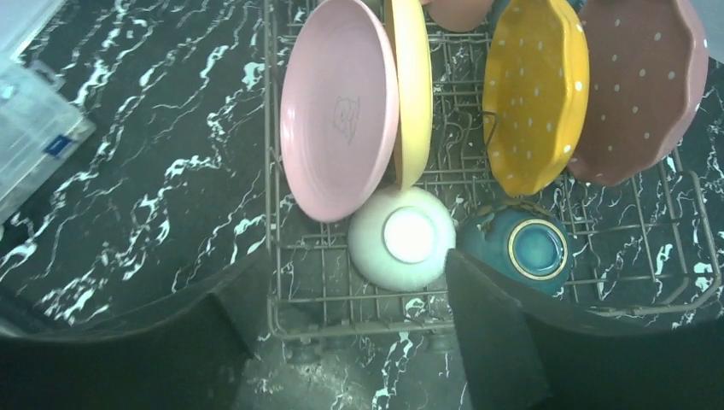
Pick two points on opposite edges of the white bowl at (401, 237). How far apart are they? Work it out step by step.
True size: about 10.8 cm
Edge pixels: (377, 284), (424, 190)
Apparent size = sqrt((424 - 377)^2 + (284 - 190)^2) = 105 px
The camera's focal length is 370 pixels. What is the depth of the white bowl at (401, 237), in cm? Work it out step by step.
Depth = focal length * true size / apparent size = 370 * 10.8 / 105 = 38.1 cm
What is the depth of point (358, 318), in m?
0.415
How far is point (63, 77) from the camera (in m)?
0.448
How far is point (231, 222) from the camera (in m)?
0.427
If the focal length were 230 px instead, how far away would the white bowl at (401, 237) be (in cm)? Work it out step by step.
Depth = focal length * true size / apparent size = 230 * 10.8 / 105 = 23.7 cm
